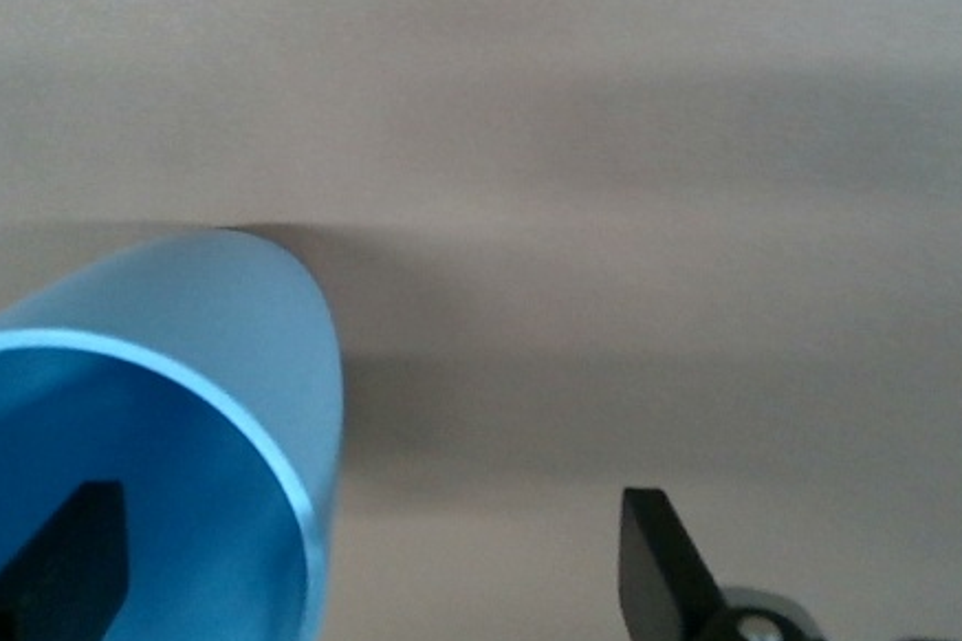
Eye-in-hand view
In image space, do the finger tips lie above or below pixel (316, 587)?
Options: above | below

above

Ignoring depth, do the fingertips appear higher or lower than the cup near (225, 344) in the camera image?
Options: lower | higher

lower

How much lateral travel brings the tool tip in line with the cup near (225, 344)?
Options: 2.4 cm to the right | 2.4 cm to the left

2.4 cm to the left

